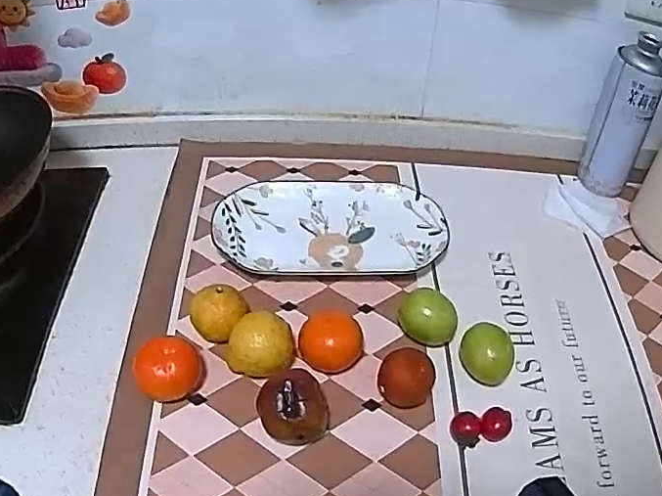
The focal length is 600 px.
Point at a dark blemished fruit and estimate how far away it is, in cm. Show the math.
Pixel: (290, 407)
Endpoints: (278, 375), (307, 441)
Size in the image = √((307 - 278)² + (441 - 375)²) = 72 px
Real size ≈ 6.1 cm
Distance from the camera = focal length · real size / size in the image = 600 · 6.1 / 72 = 50.8 cm
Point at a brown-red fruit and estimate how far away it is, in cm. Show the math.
Pixel: (406, 374)
Endpoints: (395, 407), (416, 349)
Size in the image = √((416 - 395)² + (407 - 349)²) = 62 px
Real size ≈ 5.6 cm
Distance from the camera = focal length · real size / size in the image = 600 · 5.6 / 62 = 54.2 cm
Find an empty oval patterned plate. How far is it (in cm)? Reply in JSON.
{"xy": [331, 228], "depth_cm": 69.4}
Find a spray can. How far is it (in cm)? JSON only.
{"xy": [625, 115], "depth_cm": 64.9}
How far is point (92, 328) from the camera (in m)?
0.612
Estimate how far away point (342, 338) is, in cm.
55.4
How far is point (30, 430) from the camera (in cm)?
53.3
